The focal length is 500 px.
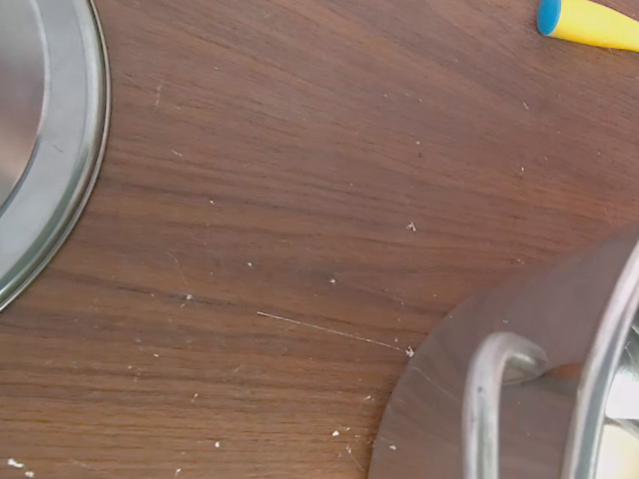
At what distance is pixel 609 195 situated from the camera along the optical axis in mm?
329

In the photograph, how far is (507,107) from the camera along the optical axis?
330 millimetres

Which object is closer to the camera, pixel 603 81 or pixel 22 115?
pixel 22 115

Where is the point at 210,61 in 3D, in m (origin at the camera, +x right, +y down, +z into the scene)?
(-0.049, -0.082, 0.300)

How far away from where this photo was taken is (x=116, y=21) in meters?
0.296

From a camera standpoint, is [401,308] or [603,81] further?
[603,81]

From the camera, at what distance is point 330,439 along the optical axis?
0.257 meters

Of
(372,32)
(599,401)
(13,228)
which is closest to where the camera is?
(599,401)

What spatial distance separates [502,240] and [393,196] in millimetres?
74

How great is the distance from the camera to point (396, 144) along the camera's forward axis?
30.7cm

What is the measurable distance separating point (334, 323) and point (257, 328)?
37 mm

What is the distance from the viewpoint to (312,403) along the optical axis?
260 millimetres

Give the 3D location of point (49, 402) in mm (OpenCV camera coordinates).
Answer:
(-105, 65, 244)

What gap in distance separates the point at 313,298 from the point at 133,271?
79 mm

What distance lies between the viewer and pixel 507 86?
0.334 meters

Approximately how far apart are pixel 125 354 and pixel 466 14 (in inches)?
10.83

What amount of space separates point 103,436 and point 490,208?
8.99 inches

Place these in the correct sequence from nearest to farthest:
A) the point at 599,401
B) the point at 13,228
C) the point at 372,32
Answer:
1. the point at 599,401
2. the point at 13,228
3. the point at 372,32

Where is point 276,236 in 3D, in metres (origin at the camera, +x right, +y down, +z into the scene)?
(-0.019, 0.000, 0.280)

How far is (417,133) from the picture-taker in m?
0.312

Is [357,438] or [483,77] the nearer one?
[357,438]

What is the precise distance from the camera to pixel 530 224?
0.311 metres
